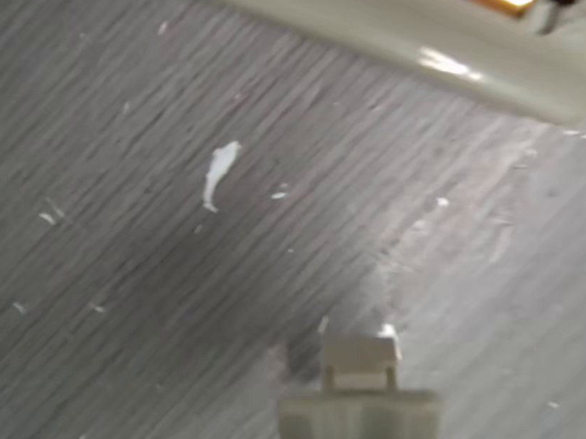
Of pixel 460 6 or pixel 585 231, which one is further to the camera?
pixel 585 231

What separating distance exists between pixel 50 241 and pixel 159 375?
0.039m

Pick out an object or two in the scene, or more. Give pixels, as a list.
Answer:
- battery cover (359, 417)

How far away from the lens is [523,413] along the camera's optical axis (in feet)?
0.439

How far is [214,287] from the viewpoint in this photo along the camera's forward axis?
0.119m

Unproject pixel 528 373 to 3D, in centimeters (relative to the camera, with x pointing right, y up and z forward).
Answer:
(6.8, -4.1, 13.0)

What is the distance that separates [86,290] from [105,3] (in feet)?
0.195

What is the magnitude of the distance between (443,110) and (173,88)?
0.061 metres

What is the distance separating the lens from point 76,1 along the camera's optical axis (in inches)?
3.96

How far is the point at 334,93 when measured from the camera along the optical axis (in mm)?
107

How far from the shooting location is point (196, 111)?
10.7 cm

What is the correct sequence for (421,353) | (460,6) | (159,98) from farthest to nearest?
(421,353)
(159,98)
(460,6)

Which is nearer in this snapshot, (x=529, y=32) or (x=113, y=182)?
(x=529, y=32)

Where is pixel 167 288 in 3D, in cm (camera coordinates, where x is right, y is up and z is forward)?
(-2.9, -1.5, 11.8)

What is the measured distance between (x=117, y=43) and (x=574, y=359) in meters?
0.140

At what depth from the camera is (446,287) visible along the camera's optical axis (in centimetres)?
12.1

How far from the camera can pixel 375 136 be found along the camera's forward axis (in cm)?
11.0

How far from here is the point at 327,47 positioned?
0.104 metres
